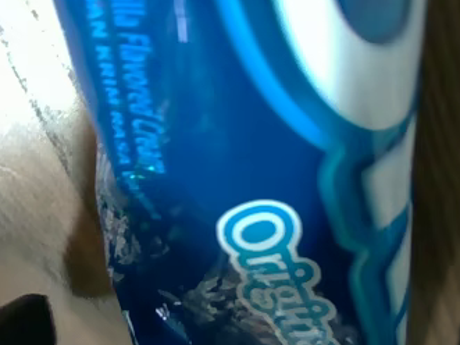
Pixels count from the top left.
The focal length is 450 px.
Q: Looking at this frame, how far are the fingertips from the blue Oreo packet at pixel (242, 13)?
A: 73 mm
